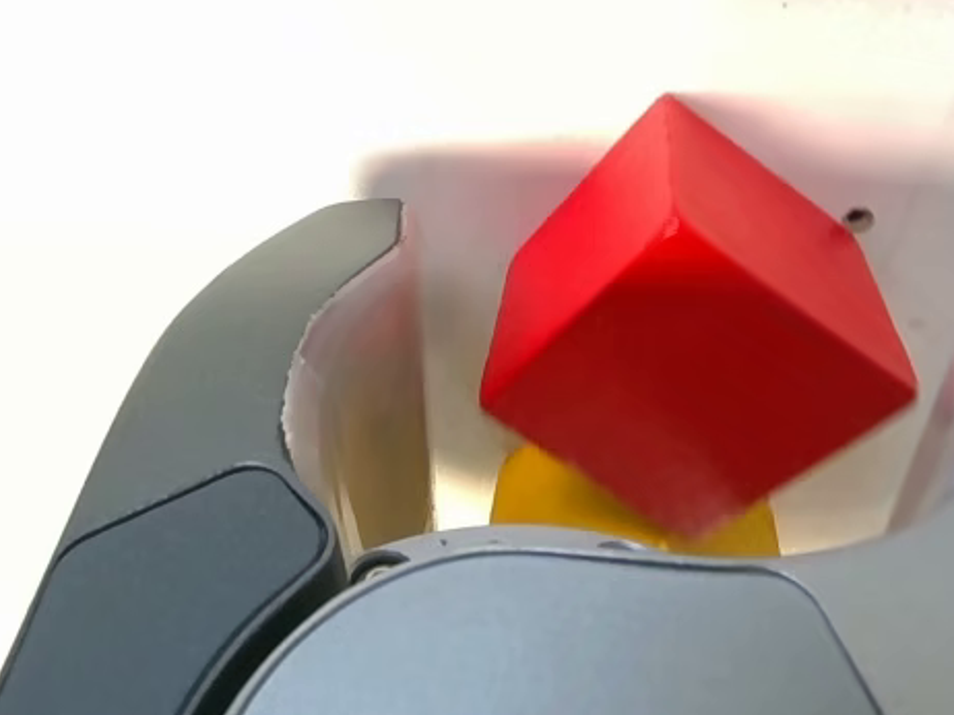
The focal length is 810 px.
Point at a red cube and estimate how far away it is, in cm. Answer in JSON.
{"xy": [694, 315], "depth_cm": 9.7}
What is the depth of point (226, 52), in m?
0.13
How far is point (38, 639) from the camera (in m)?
0.06
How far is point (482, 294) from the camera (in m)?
0.15
